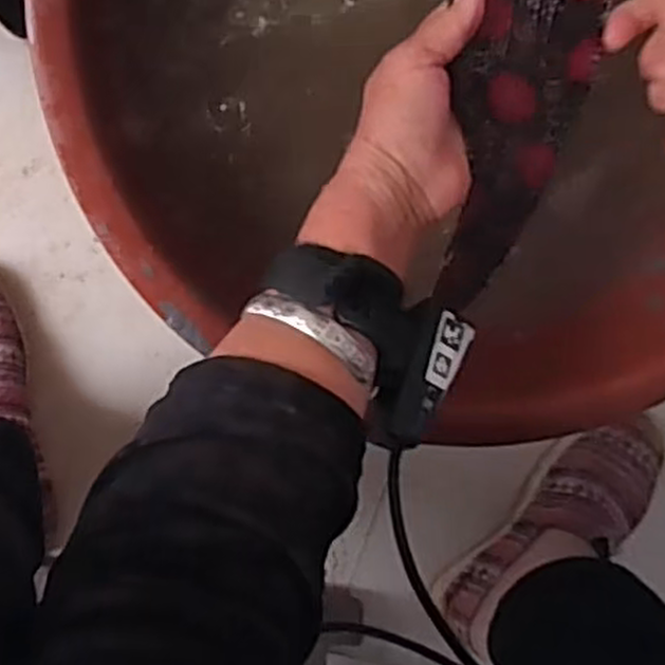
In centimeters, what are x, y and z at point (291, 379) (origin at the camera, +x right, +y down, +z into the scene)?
(-1.8, 1.6, 31.7)

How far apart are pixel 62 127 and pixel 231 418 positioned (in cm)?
20.0

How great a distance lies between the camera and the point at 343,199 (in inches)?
14.60

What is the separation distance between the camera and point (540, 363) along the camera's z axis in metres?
0.544

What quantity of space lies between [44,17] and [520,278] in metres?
0.348

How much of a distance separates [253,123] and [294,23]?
0.221 feet

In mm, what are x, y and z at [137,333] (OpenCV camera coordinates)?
(-152, -1, 598)

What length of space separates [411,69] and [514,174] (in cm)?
8.7

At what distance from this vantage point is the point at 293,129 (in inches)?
19.72

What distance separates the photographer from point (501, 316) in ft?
1.814

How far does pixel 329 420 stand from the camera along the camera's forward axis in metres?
0.322

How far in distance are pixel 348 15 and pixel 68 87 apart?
0.185 metres

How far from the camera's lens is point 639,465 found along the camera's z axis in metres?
0.705

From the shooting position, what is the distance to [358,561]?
0.703 metres

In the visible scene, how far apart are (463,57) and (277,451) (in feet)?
0.766

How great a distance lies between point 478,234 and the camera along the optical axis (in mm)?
438

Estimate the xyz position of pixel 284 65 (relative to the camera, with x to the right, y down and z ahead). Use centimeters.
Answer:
(-3.0, -17.1, 48.4)

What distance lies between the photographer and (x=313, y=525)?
31.2cm
